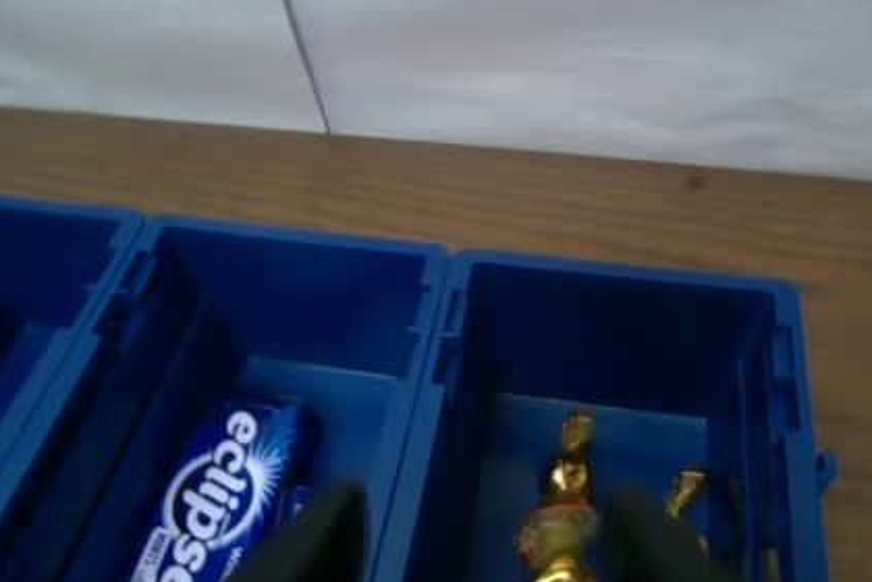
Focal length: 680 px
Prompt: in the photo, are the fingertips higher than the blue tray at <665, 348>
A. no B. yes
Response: A.

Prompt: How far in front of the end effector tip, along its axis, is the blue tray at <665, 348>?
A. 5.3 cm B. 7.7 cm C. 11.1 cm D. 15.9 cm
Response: C.

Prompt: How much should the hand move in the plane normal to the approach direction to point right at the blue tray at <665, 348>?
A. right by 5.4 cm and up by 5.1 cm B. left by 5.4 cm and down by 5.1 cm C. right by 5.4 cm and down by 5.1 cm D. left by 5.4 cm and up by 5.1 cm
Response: C.

